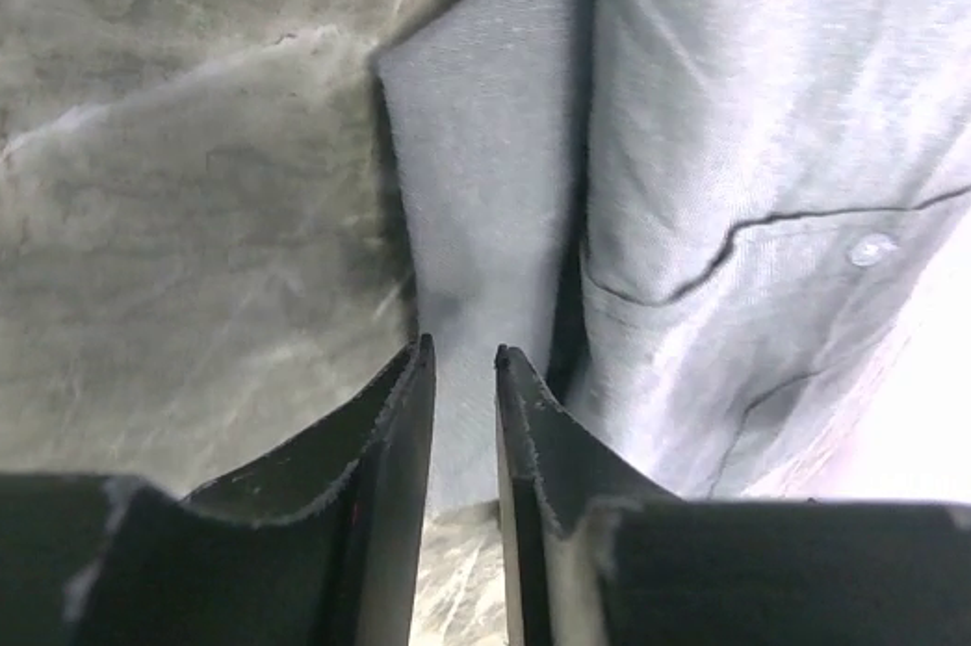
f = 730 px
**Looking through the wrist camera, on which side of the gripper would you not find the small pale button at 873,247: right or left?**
left

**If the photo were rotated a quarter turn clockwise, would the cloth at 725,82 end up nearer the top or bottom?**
bottom

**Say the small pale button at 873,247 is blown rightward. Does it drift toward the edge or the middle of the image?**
the edge

